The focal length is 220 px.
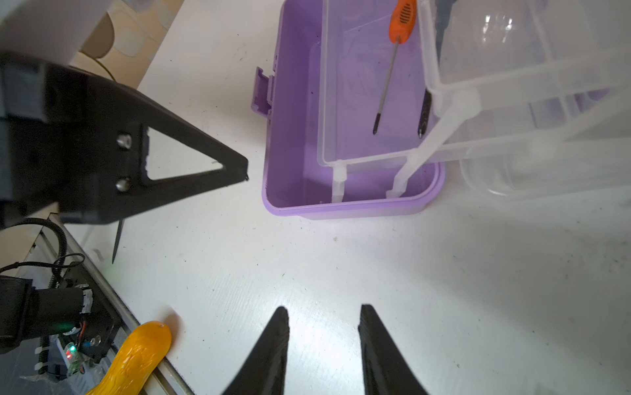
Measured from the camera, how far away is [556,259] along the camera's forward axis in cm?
17.2

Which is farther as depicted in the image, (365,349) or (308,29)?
(308,29)

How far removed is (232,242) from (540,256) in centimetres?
32.2

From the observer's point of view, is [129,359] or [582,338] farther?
[129,359]

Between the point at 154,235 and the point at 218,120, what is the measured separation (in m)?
0.208

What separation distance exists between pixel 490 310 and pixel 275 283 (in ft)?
0.682

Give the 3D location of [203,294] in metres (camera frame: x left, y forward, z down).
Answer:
(0.160, 0.295, 0.128)

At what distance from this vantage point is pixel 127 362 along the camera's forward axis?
0.839 feet

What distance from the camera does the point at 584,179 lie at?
0.178m

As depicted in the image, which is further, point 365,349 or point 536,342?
point 536,342

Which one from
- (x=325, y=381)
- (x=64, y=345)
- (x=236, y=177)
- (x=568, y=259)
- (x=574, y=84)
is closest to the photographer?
(x=574, y=84)

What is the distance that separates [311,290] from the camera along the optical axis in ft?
0.789

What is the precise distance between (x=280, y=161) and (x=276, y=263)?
0.115m

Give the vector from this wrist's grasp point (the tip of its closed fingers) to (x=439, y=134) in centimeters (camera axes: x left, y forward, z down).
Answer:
(-5.5, 0.8, -7.5)

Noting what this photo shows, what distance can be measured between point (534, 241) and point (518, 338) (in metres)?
0.072

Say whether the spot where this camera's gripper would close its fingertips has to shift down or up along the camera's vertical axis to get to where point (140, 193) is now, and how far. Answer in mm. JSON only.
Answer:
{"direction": "up", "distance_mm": 50}

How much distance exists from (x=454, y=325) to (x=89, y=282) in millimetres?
555

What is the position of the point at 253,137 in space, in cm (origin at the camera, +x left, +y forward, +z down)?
(10.7, 33.8, -7.9)

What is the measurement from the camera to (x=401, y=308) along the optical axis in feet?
0.669

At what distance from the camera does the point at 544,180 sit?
188mm

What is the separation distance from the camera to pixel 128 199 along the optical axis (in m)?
0.116

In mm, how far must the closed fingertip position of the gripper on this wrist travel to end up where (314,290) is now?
153

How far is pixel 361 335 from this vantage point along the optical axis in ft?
0.297

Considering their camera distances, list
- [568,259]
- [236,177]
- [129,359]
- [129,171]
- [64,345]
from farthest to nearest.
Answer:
[64,345] > [129,359] > [568,259] > [236,177] > [129,171]

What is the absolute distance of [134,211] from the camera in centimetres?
12.0

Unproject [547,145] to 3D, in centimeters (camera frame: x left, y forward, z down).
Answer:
(-10.7, 10.5, -2.1)

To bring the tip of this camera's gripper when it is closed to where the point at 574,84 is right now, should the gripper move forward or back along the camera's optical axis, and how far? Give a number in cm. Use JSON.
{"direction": "back", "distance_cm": 1.8}
